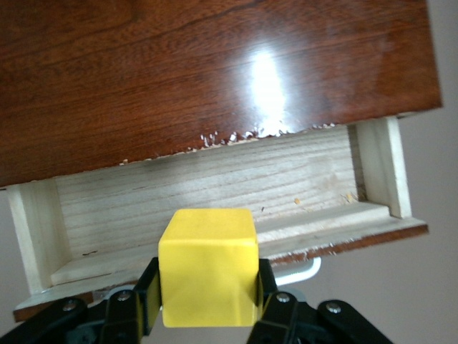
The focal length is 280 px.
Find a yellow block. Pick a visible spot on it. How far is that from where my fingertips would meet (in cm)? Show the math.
Where the fingertips would meet: at (212, 274), depth: about 16.4 cm
Yellow block: at (209, 254), depth: about 13.7 cm
Forward = object depth - fingertip depth = 13.7 - 16.4 = -2.7 cm
Right of the fingertips: about 0.0 cm
Down from the fingertips: about -2.0 cm
Straight-line distance = sqrt(forward^2 + right^2 + down^2) = sqrt((-2.7)^2 + 0.0^2 + (-2.0)^2) = 3.4 cm
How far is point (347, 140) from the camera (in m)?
0.283
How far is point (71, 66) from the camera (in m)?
0.180
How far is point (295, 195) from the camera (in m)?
0.281
